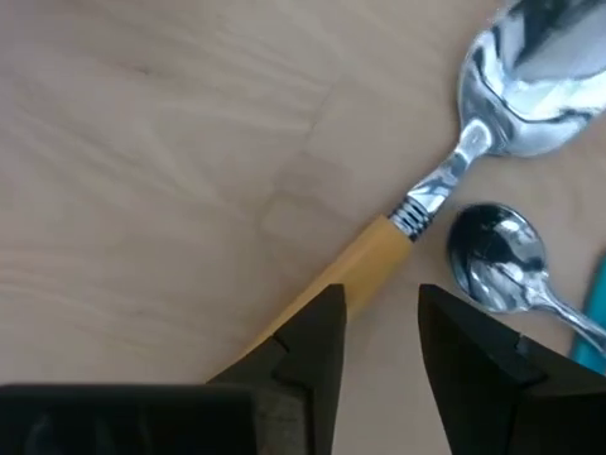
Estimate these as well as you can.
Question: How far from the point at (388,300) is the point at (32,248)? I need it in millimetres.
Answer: The distance is about 97 millimetres.

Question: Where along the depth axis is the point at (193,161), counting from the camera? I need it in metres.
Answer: I'd estimate 0.113 metres.

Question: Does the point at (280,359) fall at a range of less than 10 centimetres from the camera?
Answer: Yep

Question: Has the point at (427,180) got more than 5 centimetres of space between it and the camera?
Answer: Yep

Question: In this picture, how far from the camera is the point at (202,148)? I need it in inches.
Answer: Approximately 4.4 inches.

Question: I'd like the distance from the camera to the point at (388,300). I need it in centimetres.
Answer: I'd estimate 12.0 centimetres.

